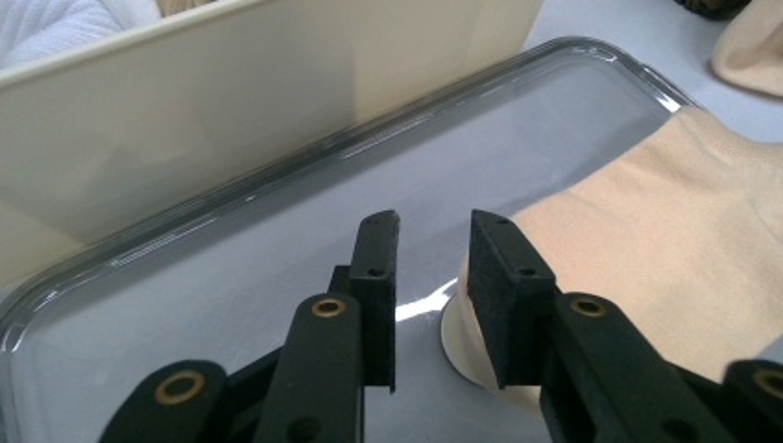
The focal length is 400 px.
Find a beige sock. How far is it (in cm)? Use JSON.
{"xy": [656, 237], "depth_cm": 14.7}
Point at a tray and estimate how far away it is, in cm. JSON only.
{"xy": [189, 288], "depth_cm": 14.6}
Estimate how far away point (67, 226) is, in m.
0.13
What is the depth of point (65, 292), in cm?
14.4
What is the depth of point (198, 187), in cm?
15.4
